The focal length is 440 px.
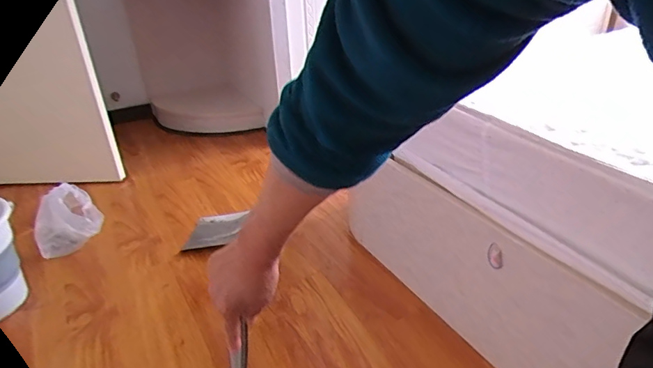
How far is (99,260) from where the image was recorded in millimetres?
1168

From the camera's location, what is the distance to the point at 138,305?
1.042 metres

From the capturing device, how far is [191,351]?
918mm

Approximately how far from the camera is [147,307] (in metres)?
1.036

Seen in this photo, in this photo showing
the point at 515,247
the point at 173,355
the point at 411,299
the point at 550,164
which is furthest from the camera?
the point at 411,299

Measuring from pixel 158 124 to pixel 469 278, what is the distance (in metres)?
1.412

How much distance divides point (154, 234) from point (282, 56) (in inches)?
37.35

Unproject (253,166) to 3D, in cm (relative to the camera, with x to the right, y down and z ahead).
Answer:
(-27.6, -6.7, 168.4)

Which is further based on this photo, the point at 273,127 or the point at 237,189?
the point at 237,189

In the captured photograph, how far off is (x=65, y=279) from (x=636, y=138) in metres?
1.226

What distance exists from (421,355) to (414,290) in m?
0.162

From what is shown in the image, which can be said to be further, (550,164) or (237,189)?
(237,189)

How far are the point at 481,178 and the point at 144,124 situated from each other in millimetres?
1650

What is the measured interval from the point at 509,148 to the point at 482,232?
164 millimetres

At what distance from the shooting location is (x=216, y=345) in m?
0.937

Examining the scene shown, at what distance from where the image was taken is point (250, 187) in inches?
61.25

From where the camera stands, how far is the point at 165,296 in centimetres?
106.3

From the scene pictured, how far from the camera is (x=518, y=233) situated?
0.735 metres

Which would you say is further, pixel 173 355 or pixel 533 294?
pixel 173 355

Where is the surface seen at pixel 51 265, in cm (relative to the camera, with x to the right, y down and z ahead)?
(-71.6, 21.3, 115.6)

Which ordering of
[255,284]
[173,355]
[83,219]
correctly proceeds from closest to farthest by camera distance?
1. [255,284]
2. [173,355]
3. [83,219]

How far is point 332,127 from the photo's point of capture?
34.2 centimetres

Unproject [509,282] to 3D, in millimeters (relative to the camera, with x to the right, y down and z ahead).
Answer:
(317, 170, 768)
